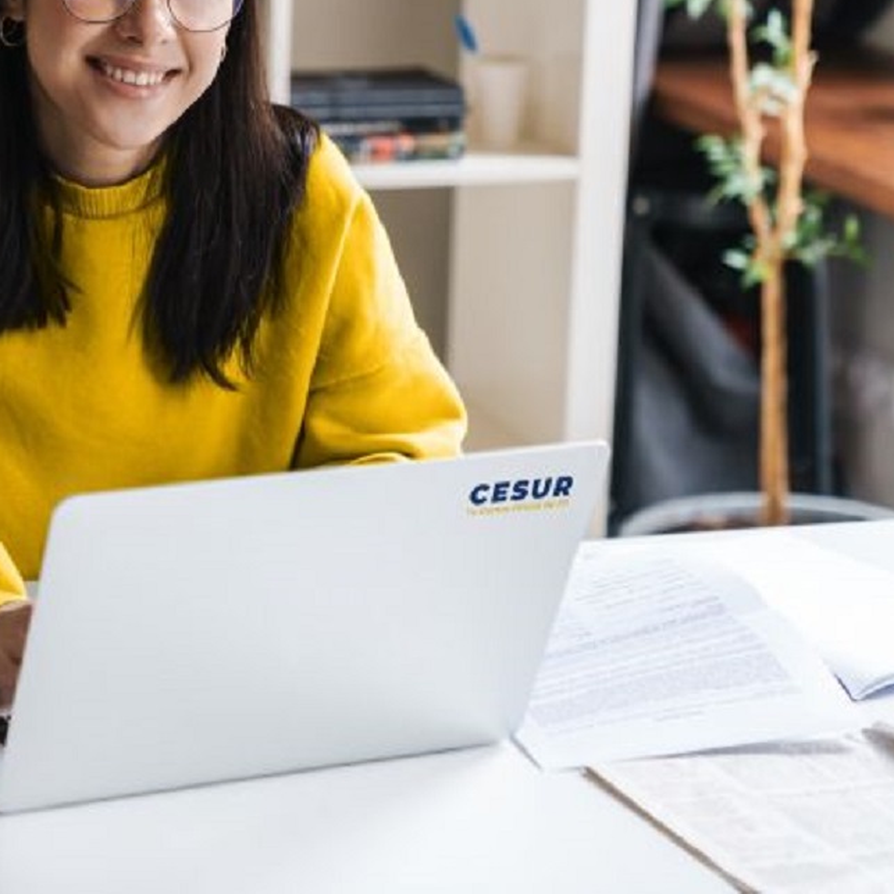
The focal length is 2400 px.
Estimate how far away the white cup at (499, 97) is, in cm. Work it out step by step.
Edges: (501, 57), (497, 151)
Physical span ≈ 12.0 cm
Span in pixels = √((501 - 497)² + (151 - 57)²) = 94 px
Distance = focal length × physical span / span in pixels = 2400 × 12.0 / 94 = 306.4 cm
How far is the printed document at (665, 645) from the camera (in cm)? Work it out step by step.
Edges: (514, 741), (851, 701)
Physical span ≈ 21.3 cm
Span in pixels = √((851 - 514)² + (741 - 701)²) = 339 px
Distance = focal length × physical span / span in pixels = 2400 × 21.3 / 339 = 150.8 cm
